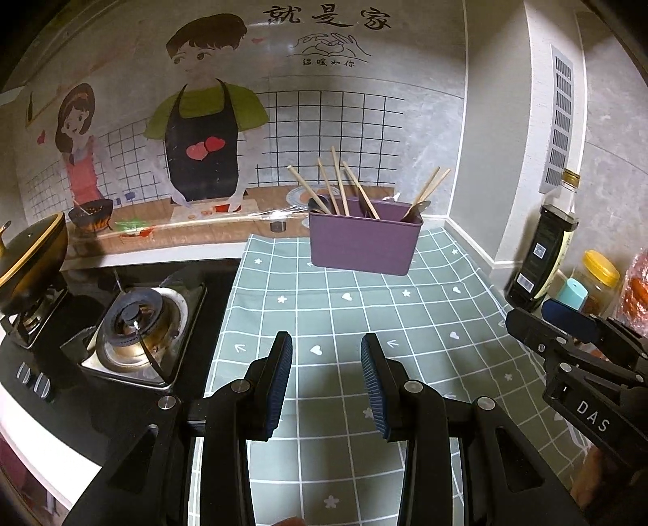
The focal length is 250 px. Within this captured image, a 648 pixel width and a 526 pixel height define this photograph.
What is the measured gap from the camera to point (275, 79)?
0.342 metres

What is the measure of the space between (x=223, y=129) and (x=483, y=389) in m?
0.589

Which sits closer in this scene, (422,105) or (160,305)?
(160,305)

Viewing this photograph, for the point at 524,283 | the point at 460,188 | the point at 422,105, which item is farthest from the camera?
the point at 460,188

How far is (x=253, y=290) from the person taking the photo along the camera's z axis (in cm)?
38.8

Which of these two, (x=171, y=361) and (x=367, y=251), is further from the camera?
(x=367, y=251)

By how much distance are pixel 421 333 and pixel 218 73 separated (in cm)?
56.1

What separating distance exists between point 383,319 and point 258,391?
0.961 ft

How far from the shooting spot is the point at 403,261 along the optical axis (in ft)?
1.359

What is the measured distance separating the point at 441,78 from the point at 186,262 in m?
0.640

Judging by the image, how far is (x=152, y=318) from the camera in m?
0.281

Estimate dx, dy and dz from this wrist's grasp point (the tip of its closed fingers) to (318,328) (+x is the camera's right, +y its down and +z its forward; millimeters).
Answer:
(-10, 39, 202)

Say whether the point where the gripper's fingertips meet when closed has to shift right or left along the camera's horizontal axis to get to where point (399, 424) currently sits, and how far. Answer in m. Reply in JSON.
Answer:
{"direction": "right", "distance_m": 0.023}

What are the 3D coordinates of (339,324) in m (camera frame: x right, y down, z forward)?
(0.020, 0.070, 0.340)

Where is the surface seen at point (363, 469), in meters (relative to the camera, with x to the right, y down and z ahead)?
(0.036, 0.185, 0.180)

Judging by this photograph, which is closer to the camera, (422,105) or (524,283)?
(524,283)

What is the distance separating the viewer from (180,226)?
482mm

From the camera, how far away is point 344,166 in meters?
0.449

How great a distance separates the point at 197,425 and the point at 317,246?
378mm

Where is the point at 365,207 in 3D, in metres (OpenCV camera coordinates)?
(0.072, -0.120, 0.437)

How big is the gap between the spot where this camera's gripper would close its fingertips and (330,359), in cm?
17.6

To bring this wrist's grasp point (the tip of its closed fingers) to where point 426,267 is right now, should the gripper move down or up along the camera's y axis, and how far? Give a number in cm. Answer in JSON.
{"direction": "up", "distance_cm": 4.7}

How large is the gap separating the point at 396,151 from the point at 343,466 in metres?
0.515

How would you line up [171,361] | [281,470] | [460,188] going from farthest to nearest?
[460,188]
[171,361]
[281,470]

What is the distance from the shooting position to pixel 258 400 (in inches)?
2.83

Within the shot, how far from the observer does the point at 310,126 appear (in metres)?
0.405

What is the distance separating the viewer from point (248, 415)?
66mm
